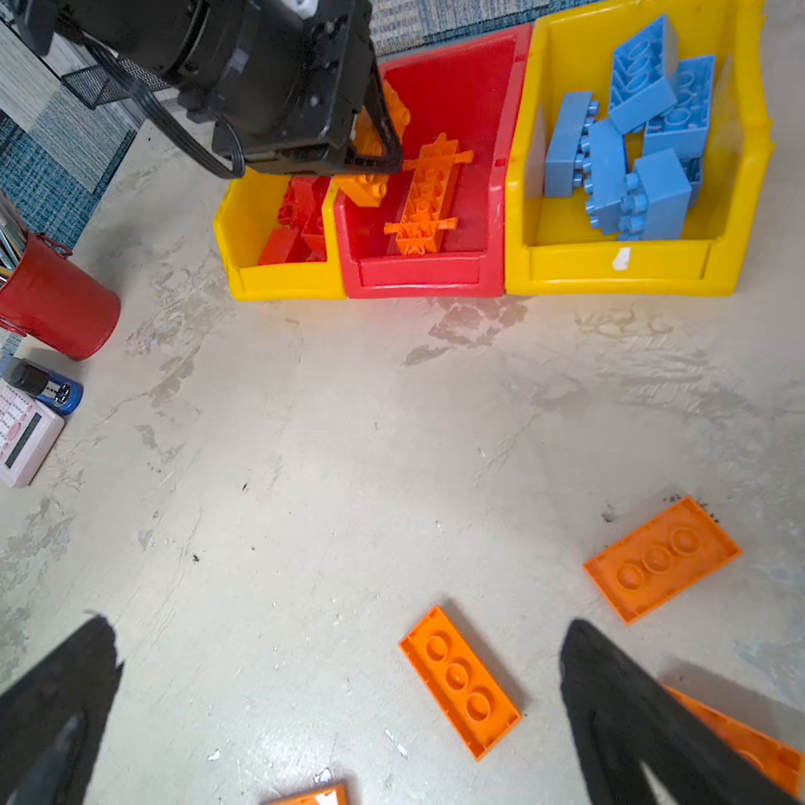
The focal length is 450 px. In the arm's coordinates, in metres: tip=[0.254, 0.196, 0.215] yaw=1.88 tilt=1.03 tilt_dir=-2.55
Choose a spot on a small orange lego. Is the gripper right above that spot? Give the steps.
Small orange lego: at (774, 758)
Where the gripper would land: (493, 664)
Gap right in the picture ≈ 0.112 m
Gap up in the picture ≈ -0.033 m
Picture right, in the arm's axes = (cos(yaw), sin(yaw)) = (cos(1.88), sin(1.88)) = (-0.304, 0.953)
Picture up, in the arm's axes = (-sin(yaw), cos(yaw)) = (-0.953, -0.304)
Move = gap right × picture right + gap up × picture up = 0.112 × (-0.304, 0.953) + (-0.033) × (-0.953, -0.304) = (-0.003, 0.117) m
Target = tip + move = (0.254, 0.196) + (-0.003, 0.117) = (0.251, 0.313) m
Length of the move = √((-0.003)² + 0.117²) = 0.117 m
Lined up (within 0.02 m)? 0.117 ≥ 0.02, so no
